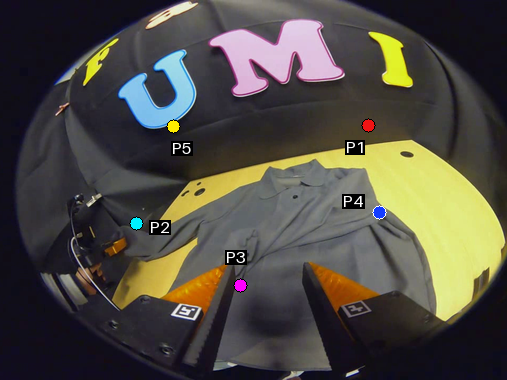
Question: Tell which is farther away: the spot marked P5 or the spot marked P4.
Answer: spot marked P5

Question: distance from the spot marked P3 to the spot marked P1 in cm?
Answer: 70.4

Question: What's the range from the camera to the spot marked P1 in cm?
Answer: 49.0

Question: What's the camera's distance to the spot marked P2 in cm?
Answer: 66.5

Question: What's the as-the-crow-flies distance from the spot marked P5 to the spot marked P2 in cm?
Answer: 53.1

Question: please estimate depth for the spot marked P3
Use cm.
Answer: 27.0

